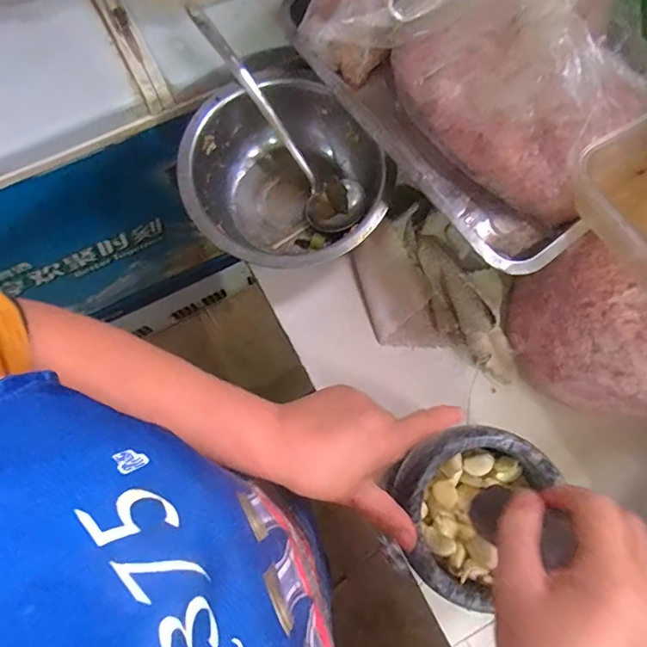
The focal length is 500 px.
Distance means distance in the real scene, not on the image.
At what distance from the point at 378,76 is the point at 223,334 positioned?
1041 millimetres

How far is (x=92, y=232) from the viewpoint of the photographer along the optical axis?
29.88 inches

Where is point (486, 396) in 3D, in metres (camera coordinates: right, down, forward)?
(0.183, 0.081, 0.556)

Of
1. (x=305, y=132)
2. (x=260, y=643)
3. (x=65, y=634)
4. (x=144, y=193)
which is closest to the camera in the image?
(x=65, y=634)

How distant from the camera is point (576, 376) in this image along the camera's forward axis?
19.77 inches

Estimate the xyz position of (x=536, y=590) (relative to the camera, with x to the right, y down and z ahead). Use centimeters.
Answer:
(11.6, 14.5, 26.9)

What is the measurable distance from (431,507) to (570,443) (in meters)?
0.23

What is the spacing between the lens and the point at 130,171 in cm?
65.7

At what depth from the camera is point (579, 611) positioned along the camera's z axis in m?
0.25

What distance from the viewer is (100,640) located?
156 millimetres

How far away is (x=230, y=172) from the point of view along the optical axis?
23.14 inches

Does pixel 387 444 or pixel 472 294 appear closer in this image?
pixel 387 444

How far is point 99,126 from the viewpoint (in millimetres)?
568

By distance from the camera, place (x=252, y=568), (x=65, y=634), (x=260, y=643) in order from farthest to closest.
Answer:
1. (x=252, y=568)
2. (x=260, y=643)
3. (x=65, y=634)

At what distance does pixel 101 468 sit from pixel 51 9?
591 mm

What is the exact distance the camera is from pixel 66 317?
13.69 inches

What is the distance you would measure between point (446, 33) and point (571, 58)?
11.7cm

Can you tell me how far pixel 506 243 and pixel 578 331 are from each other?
0.11m

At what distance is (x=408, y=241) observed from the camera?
1.896ft

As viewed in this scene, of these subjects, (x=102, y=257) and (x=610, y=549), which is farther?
(x=102, y=257)

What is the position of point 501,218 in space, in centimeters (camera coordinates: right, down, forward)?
(17.9, -10.6, 50.1)

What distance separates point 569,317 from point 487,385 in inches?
4.60

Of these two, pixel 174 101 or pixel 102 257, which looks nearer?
pixel 174 101
